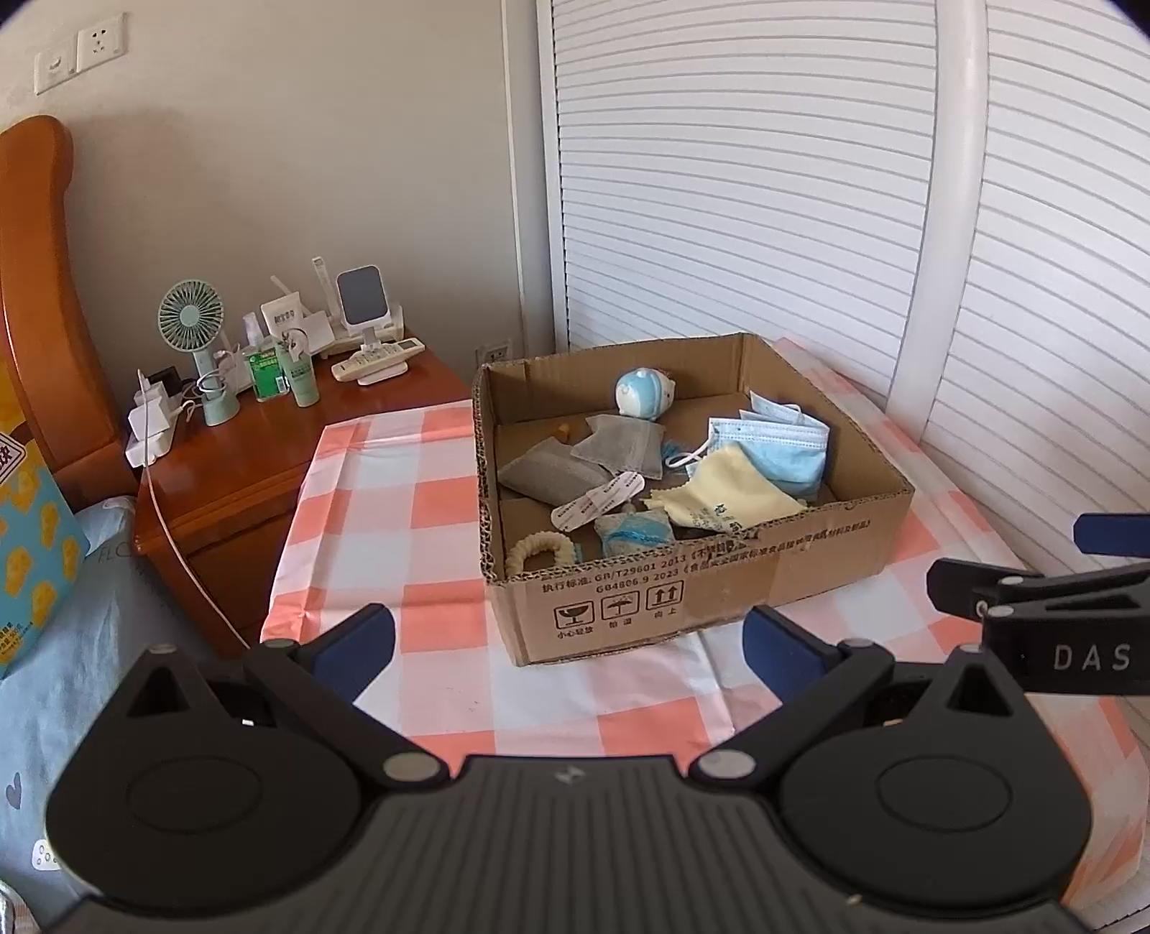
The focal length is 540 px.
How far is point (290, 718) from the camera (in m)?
0.07
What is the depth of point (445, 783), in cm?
5.7
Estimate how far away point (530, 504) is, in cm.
37.7
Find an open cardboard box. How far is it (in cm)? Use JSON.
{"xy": [718, 583], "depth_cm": 27.8}
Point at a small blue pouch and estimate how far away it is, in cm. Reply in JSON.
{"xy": [637, 532], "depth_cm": 32.4}
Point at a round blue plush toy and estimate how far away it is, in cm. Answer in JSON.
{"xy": [642, 394], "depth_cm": 43.7}
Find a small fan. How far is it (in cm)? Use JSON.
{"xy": [191, 322], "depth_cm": 58.2}
